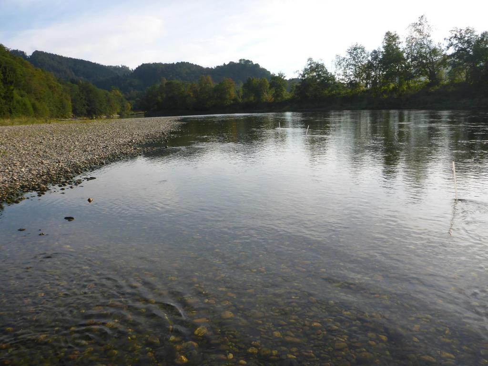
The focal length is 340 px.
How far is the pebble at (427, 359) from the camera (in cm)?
560.9
